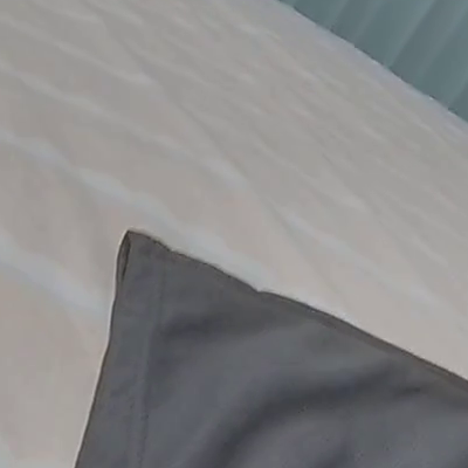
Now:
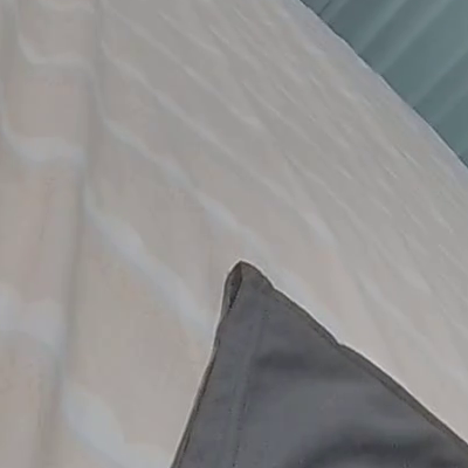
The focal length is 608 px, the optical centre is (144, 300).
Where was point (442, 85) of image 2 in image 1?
[355, 0]
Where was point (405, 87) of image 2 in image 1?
[318, 10]
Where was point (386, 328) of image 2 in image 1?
[322, 259]
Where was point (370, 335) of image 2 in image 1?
[302, 271]
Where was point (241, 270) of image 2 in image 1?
[131, 241]
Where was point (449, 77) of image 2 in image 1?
out of view
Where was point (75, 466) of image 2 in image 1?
out of view
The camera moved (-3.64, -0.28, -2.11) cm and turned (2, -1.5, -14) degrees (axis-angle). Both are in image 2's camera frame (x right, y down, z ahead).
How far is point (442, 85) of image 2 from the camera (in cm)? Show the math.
Same point in image 1: (355, 0)
Lens distortion: too large to triangulate
Depth ≈ 138.2 cm
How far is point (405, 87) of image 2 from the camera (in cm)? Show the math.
Same point in image 1: (318, 10)
Lens distortion: too large to triangulate
Depth ≈ 141.9 cm
